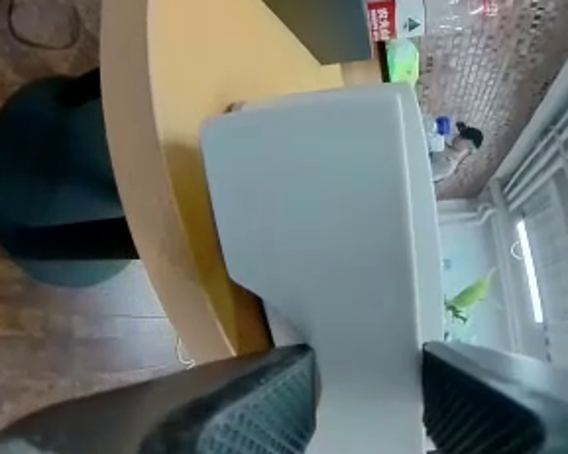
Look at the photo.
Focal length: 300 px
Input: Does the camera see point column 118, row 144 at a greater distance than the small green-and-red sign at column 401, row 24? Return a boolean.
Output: false
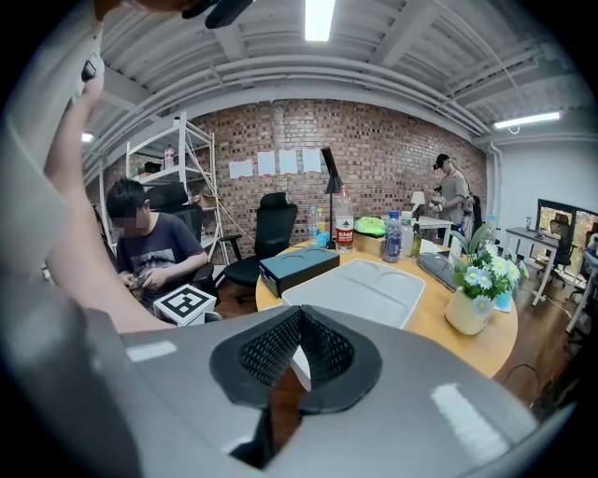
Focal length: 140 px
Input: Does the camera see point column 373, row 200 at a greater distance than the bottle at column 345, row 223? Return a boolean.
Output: true
